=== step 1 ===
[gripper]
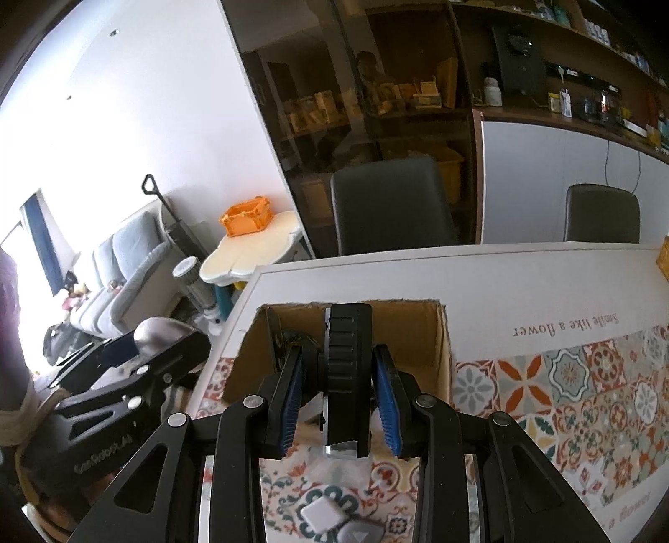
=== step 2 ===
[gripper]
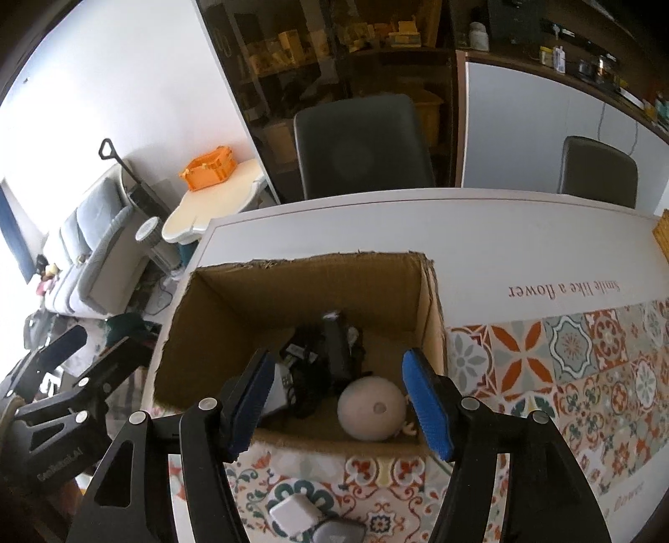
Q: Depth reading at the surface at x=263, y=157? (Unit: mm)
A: 1016
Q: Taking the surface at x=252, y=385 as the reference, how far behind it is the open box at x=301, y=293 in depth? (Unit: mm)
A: 168
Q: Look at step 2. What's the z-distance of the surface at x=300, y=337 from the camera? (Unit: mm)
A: 307
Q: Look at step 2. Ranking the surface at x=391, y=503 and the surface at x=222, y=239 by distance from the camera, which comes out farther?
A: surface at x=222, y=239
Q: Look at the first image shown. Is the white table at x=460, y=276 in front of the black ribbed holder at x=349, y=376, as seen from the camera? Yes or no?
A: No
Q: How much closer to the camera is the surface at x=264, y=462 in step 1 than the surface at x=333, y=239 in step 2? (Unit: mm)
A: 130
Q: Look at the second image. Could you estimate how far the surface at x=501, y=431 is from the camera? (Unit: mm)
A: 62
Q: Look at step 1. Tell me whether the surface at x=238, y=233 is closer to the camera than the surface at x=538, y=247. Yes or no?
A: No
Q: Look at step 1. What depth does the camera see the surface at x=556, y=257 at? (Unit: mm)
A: 439
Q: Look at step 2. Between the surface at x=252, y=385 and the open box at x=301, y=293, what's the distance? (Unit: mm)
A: 171
